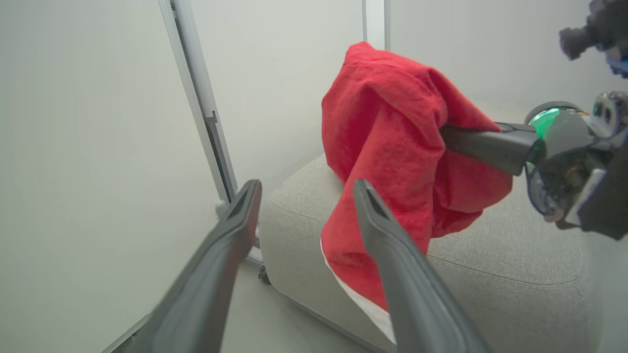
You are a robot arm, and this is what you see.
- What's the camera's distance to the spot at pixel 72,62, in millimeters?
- Its depth is about 409 millimeters.
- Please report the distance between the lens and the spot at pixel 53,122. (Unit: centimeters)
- Somewhere near 39.9 centimeters.
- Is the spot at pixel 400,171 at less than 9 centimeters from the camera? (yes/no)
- No.
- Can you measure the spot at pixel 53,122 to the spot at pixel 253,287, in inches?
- Looks like 24.1 inches.
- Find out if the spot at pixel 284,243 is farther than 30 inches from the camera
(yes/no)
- No.
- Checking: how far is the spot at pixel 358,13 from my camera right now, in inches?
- I'd say 49.2 inches.
